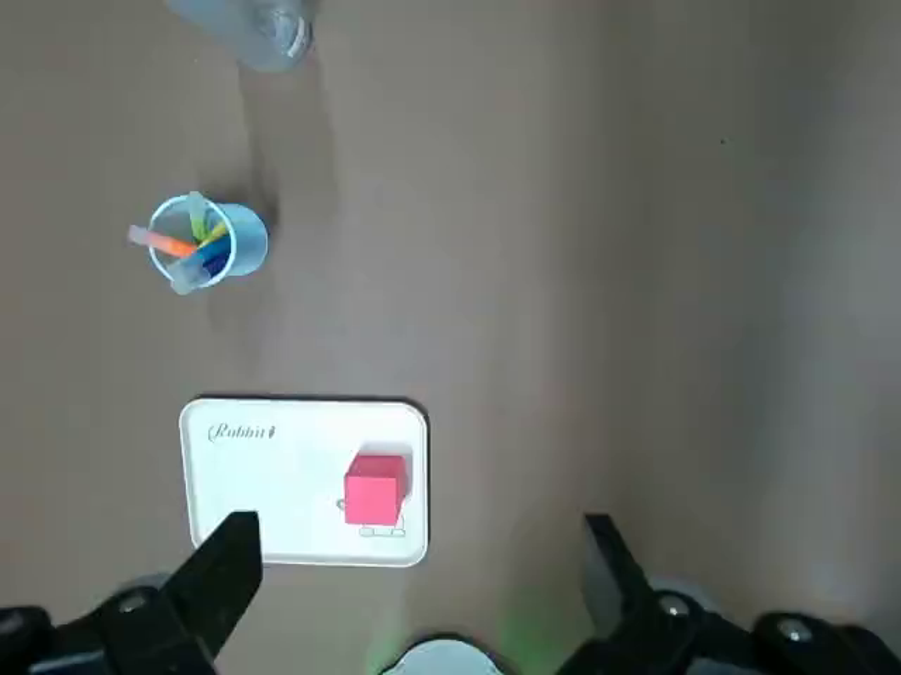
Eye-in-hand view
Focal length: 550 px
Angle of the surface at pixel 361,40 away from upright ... 90 degrees
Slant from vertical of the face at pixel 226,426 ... 90 degrees
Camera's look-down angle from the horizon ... 79 degrees
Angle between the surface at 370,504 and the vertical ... 89 degrees
